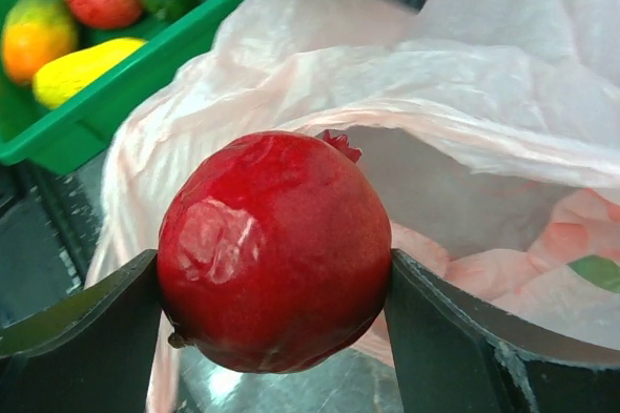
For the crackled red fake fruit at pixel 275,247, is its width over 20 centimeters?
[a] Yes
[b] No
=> b
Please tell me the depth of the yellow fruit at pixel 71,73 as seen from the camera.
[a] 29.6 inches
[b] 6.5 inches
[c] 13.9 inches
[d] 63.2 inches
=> c
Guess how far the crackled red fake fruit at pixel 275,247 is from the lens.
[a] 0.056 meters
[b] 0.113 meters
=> b
